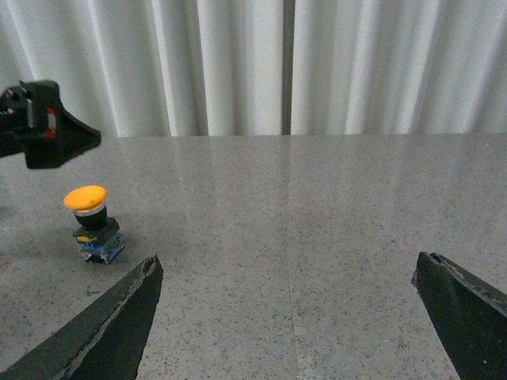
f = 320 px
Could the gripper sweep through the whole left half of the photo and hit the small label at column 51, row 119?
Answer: yes
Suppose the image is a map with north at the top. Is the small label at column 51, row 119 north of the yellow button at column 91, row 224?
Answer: yes
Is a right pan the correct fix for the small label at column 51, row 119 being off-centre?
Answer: no
